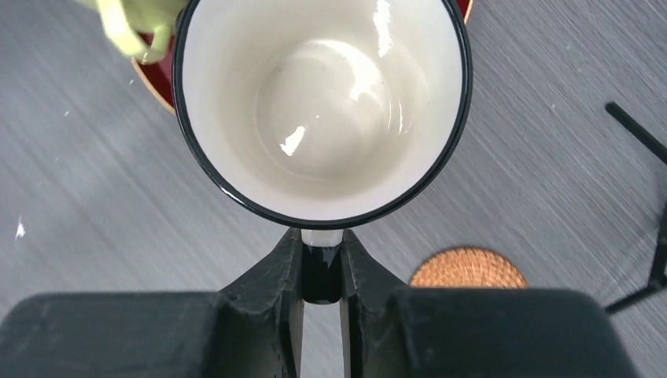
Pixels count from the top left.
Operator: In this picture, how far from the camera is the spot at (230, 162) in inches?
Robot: ~4.1in.
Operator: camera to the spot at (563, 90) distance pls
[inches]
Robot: ~11.1in.
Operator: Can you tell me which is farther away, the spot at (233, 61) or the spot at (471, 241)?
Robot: The spot at (471, 241).
